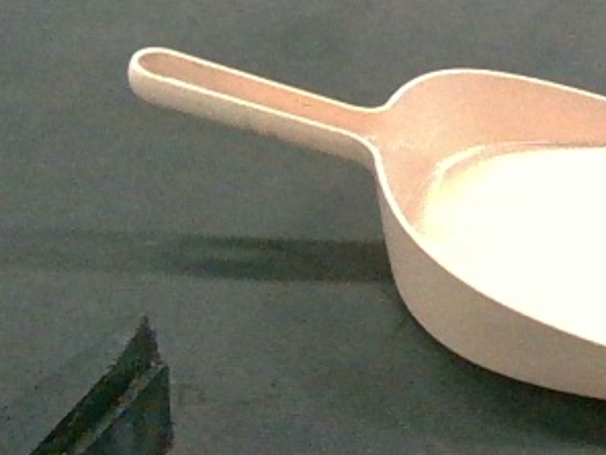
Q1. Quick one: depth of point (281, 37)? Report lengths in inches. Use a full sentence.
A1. The range from the camera to point (281, 37) is 26.6 in.

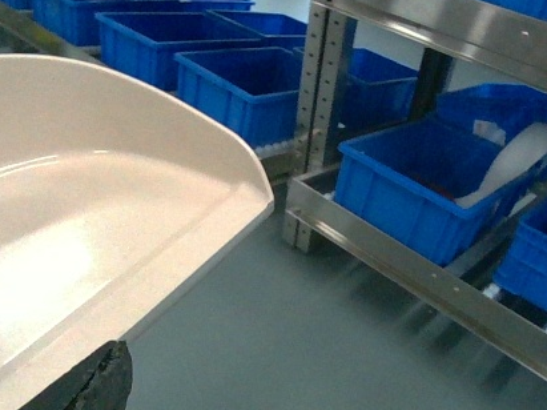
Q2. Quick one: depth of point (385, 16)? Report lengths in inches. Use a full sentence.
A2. The range from the camera to point (385, 16) is 40.9 in.

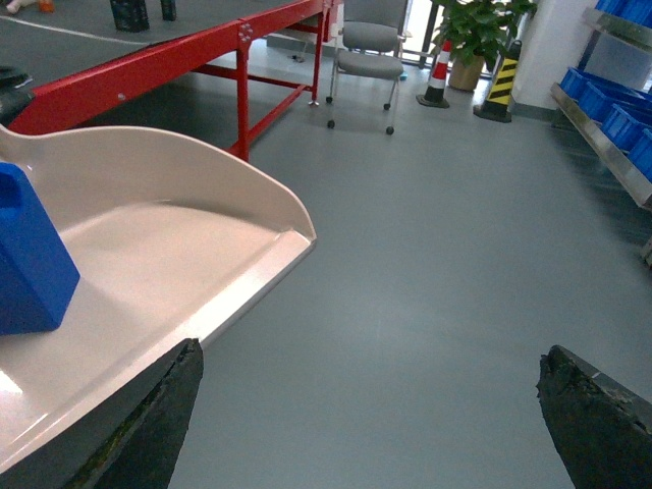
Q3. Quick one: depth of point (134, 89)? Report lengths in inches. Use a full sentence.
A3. The range from the camera to point (134, 89) is 46.9 in.

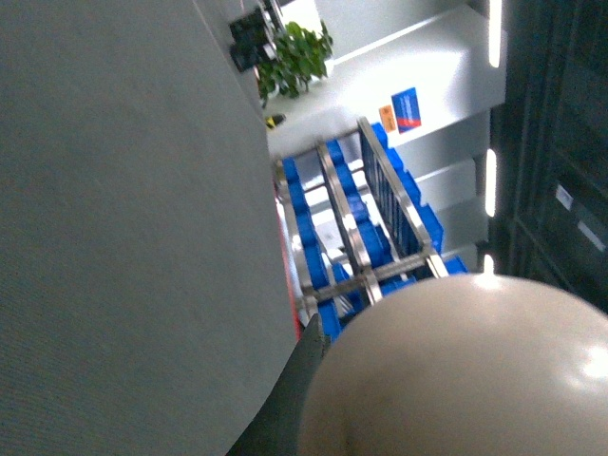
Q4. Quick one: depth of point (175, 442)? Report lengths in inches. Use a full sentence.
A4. The range from the camera to point (175, 442) is 12.0 in.

